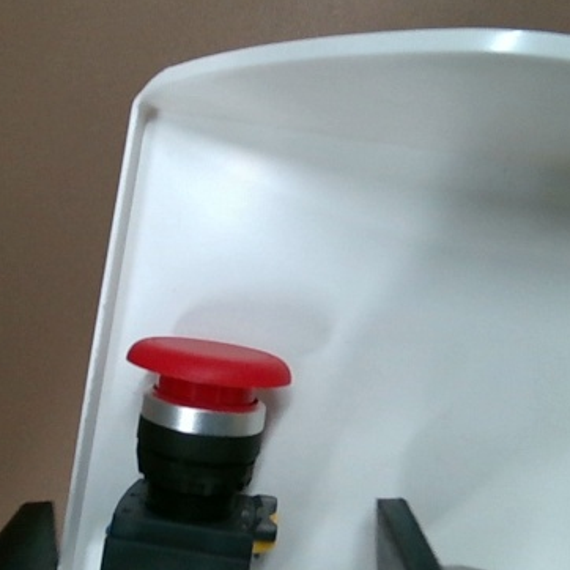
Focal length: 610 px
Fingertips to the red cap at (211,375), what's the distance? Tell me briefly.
The red cap at (211,375) lies roughly 5.3 cm from the fingertips.

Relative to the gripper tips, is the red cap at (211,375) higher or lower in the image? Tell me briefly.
The red cap at (211,375) is higher in the image.

